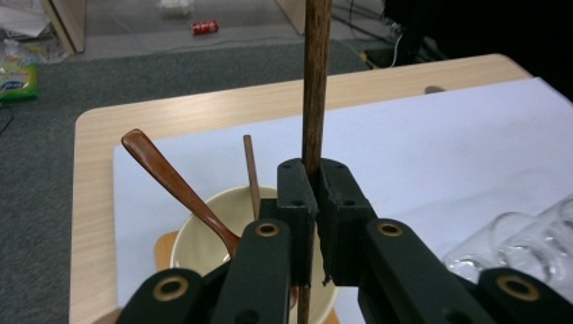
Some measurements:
The brown spoon near (177, 189) and the chopstick near (315, 81): which one is nearer to the camera? Use a full sentence.
Answer:
In the depth comparison of the brown spoon near (177, 189) and the chopstick near (315, 81), the closer one is the chopstick.
The surface at (111, 155) and the surface at (496, 68): which one is nearer to the camera? Use a full sentence.
Answer:
In the depth comparison of the surface at (111, 155) and the surface at (496, 68), the closer one is the surface at (111, 155).
The surface at (88, 20) and the surface at (61, 24): which one is nearer to the camera? Use a full sentence.
Answer:
In the depth comparison of the surface at (88, 20) and the surface at (61, 24), the closer one is the surface at (61, 24).
